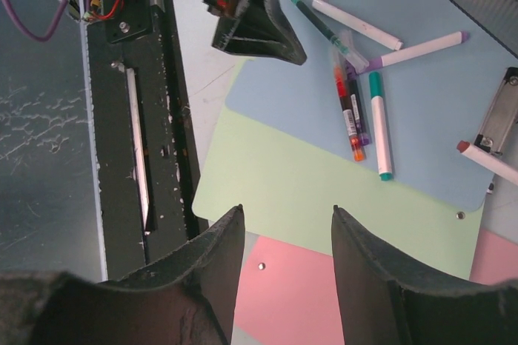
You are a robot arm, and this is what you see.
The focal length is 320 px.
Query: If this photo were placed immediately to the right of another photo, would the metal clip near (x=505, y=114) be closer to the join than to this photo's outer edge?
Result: no
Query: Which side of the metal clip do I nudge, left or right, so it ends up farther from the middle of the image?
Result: left
